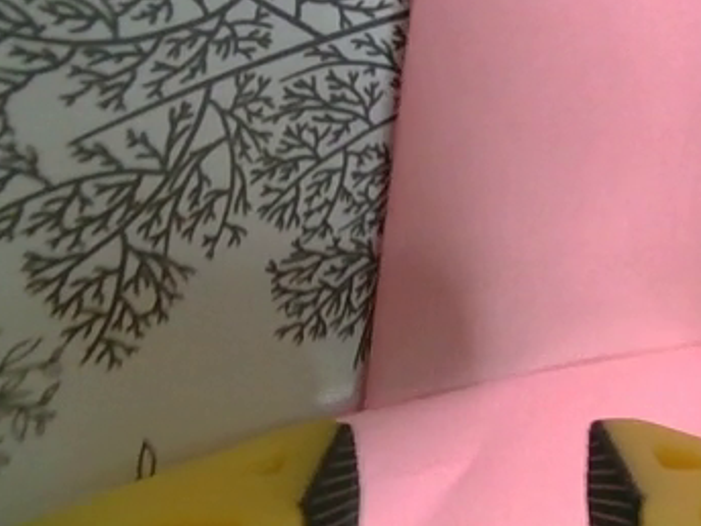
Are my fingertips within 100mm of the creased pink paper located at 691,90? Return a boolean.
True

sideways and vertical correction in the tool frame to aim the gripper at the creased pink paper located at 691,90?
Right by 33mm; up by 30mm

